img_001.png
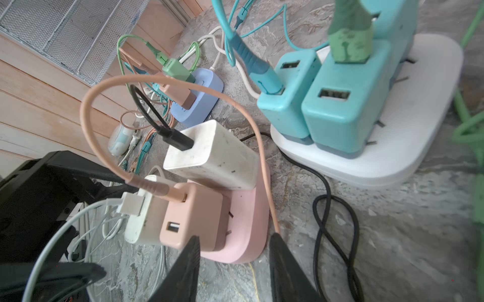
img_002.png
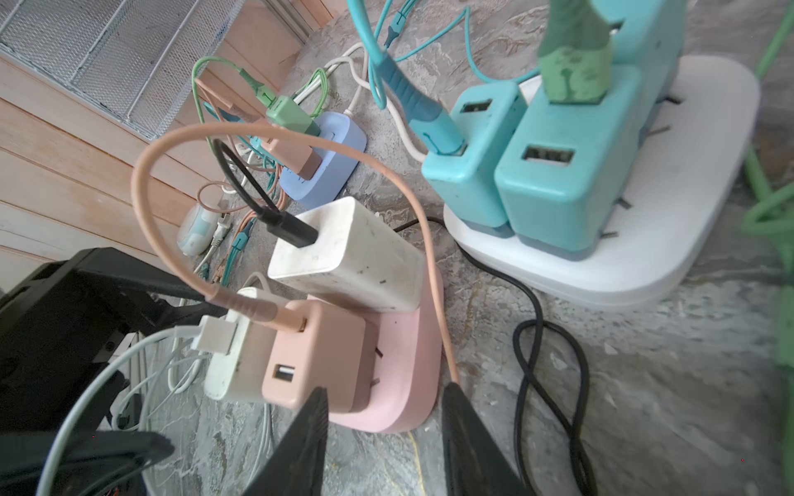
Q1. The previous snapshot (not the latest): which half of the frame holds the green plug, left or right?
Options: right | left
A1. right

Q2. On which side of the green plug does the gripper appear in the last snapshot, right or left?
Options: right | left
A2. left

